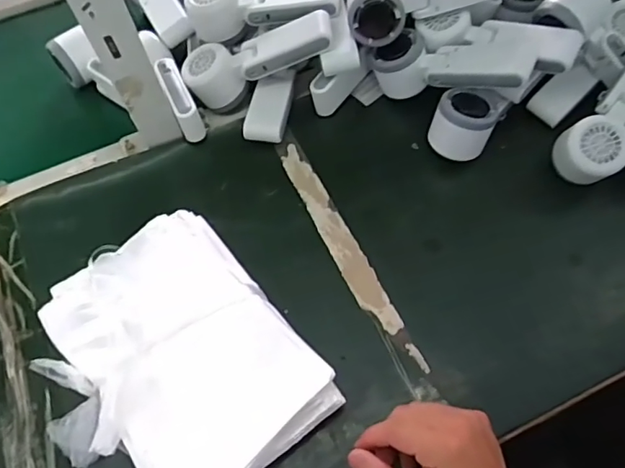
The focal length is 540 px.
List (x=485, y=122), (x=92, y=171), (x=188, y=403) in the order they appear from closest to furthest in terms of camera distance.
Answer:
(x=188, y=403) < (x=485, y=122) < (x=92, y=171)

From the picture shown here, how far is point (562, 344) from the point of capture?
45.4 cm

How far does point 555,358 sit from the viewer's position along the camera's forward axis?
46.2 cm

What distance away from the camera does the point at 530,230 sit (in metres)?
0.503

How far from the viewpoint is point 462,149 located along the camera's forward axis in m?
0.532

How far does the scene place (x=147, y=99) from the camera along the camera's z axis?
525 mm

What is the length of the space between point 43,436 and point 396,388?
0.959 ft

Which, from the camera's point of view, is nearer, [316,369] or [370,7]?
[316,369]

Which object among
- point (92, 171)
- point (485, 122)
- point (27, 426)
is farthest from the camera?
point (92, 171)

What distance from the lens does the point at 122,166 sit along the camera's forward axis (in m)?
0.566

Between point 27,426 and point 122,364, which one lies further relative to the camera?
point 27,426

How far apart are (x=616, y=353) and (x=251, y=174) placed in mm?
377

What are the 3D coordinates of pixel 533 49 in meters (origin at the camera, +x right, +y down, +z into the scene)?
(0.209, -0.175, 0.502)

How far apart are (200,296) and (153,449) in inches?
4.76

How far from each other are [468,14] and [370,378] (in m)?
0.378

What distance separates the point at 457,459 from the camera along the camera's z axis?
0.357m

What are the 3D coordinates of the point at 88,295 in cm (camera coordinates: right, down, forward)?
(-18.2, 5.0, 44.1)

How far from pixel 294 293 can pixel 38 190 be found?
0.951 ft

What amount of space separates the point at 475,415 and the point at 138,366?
0.835 feet

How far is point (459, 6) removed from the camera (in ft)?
1.785

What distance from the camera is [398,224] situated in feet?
1.744

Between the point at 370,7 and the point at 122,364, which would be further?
the point at 370,7

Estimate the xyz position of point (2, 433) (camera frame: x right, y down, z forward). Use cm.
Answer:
(-25.8, 16.6, 45.4)
